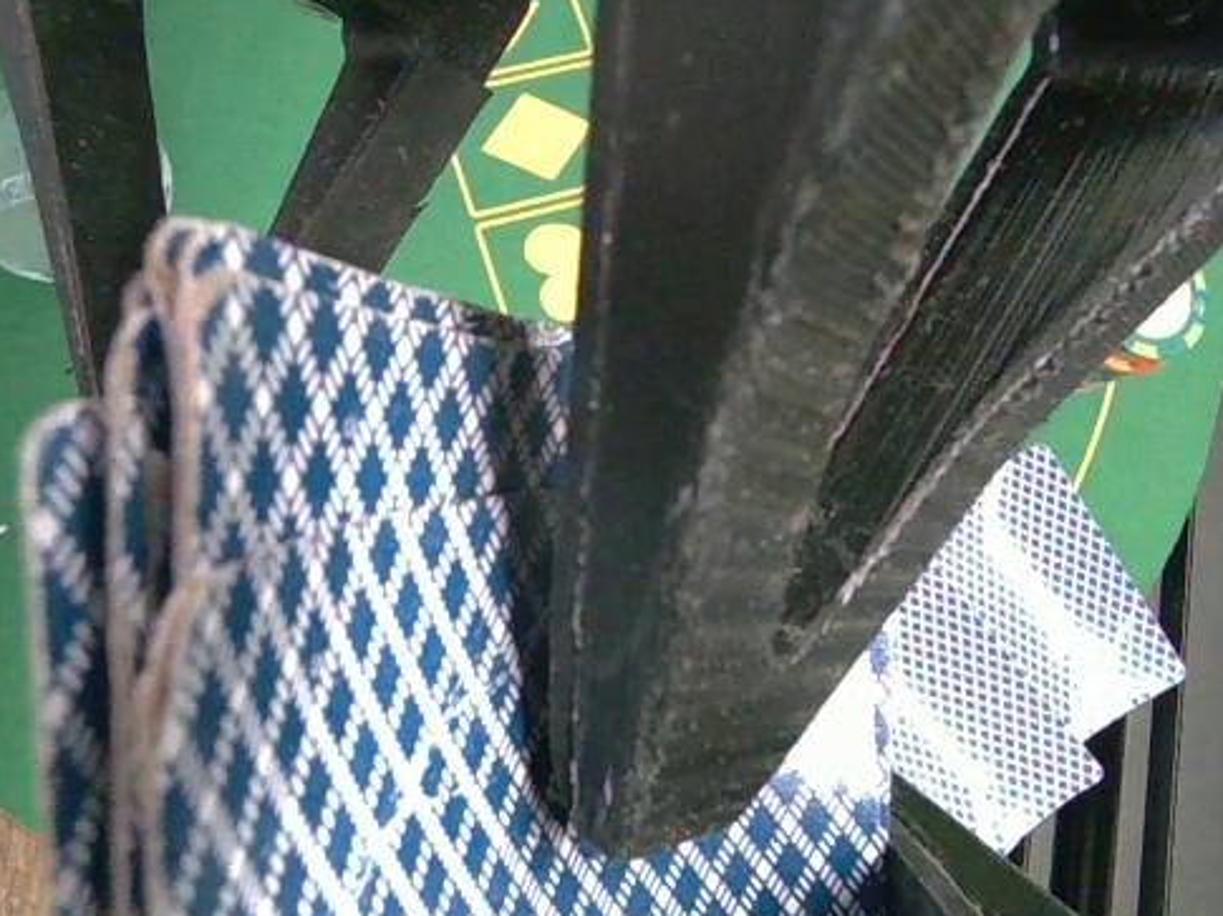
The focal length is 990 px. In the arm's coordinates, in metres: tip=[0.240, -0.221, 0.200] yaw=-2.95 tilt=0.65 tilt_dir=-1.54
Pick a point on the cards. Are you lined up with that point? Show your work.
Cards: pixel (351, 740)
Spot straight below the gripper: (596, 830)
Gap right in the picture ≈ -0.019 m
Gap up in the picture ≈ 0.011 m
Picture right, in the arm's axes = (cos(yaw), sin(yaw)) = (cos(-2.95), sin(-2.95)) = (-0.982, -0.190)
Picture up, in the arm's axes = (-sin(yaw), cos(yaw)) = (0.190, -0.982)
Move = gap right × picture right + gap up × picture up = -0.019 × (-0.982, -0.190) + 0.011 × (0.190, -0.982) = (0.021, -0.007) m
Goal = tip + move = (0.240, -0.221) + (0.021, -0.007) = (0.261, -0.228) m
Length of the move = √(0.021² + (-0.007)²) = 0.022 m
Lined up (within 0.02 m)? 0.022 ≥ 0.02, so no
